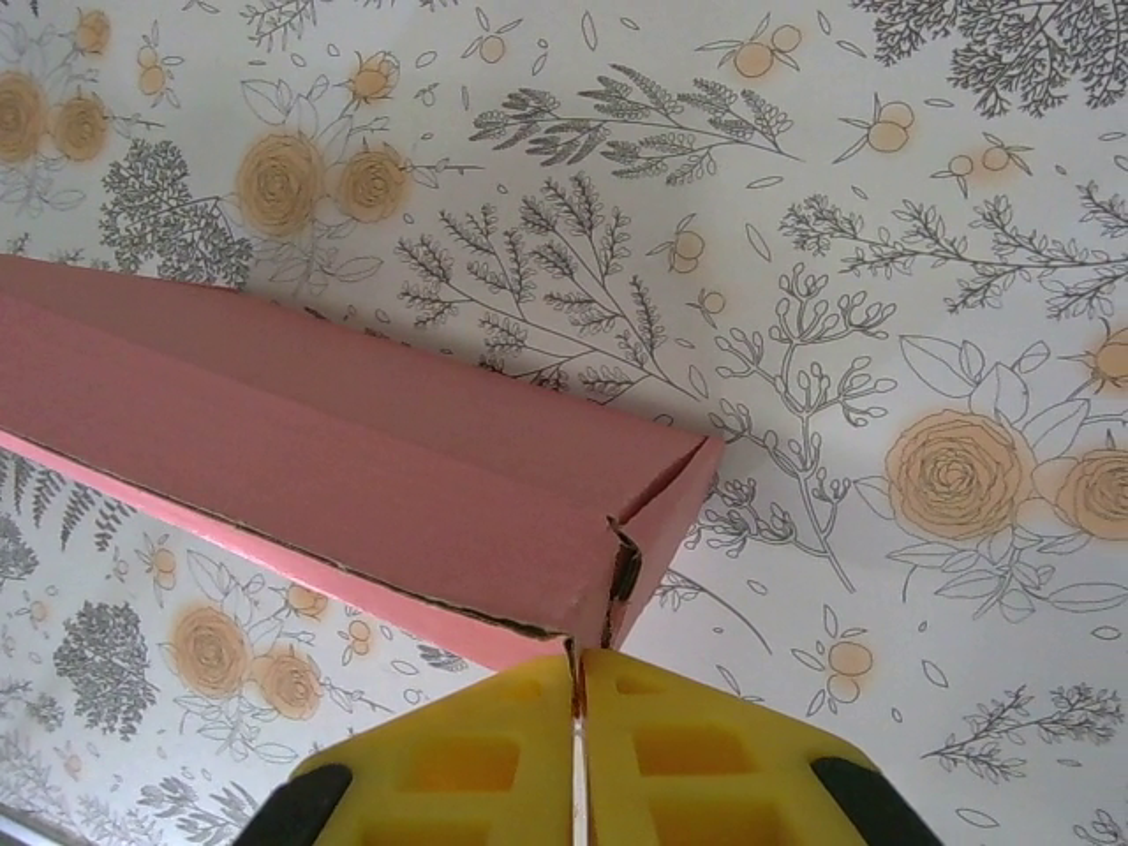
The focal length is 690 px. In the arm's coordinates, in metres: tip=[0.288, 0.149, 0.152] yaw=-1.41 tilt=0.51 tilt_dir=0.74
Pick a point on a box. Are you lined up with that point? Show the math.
Box: pixel (335, 459)
Where the gripper would land: (696, 521)
Gap right in the image ~ -0.052 m
Gap up in the image ~ 0.029 m
Image right, in the arm's axes = (cos(yaw), sin(yaw)) = (cos(-1.41), sin(-1.41)) = (0.160, -0.987)
Image up, in the arm's axes = (-sin(yaw), cos(yaw)) = (0.987, 0.160)
Move = gap right * image right + gap up * image up = -0.052 * (0.160, -0.987) + 0.029 * (0.987, 0.160) = (0.020, 0.056) m
Goal = tip + move = (0.288, 0.149) + (0.020, 0.056) = (0.308, 0.205) m
Distance to move = sqrt(0.020**2 + 0.056**2) = 0.059 m
Lined up (within 0.02 m)? 0.059 >= 0.02, so no
